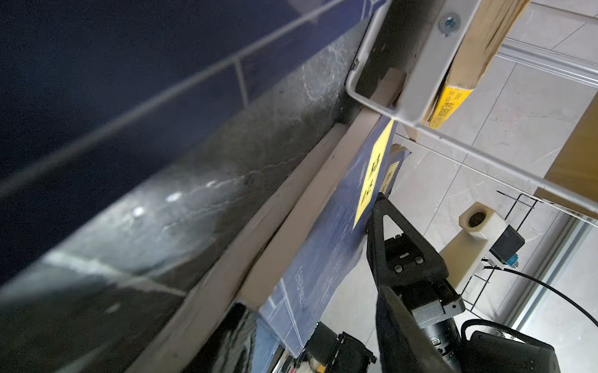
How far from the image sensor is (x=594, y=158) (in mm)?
230

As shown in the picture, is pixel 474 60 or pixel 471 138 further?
pixel 471 138

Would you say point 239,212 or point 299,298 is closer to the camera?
point 239,212

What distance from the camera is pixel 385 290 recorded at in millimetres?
93

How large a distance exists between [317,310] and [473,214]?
184mm

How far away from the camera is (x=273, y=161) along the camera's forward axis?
85 mm

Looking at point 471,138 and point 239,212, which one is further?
point 471,138

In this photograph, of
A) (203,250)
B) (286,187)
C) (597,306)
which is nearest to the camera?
(203,250)

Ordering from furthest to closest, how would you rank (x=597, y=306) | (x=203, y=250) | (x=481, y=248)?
(x=597, y=306) > (x=481, y=248) > (x=203, y=250)

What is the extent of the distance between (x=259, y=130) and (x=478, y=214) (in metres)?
0.259

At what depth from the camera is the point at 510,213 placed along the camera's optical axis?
0.644 metres

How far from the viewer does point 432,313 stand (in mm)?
211

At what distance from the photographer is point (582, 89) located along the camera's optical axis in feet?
1.803

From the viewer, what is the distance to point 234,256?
3.36 inches

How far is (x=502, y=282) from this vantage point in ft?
2.201

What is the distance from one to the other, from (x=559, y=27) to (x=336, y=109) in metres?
0.715

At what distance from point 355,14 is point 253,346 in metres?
0.108

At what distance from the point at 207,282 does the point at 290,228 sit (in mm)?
30

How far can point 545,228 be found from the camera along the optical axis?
0.617m

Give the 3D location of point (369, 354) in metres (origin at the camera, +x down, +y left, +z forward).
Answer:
(0.325, -0.148, 0.529)

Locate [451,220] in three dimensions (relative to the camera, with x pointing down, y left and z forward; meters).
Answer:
(0.095, -0.459, 0.713)

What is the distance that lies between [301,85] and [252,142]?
0.080 feet

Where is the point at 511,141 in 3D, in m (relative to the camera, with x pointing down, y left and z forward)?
(-0.117, -0.588, 0.629)
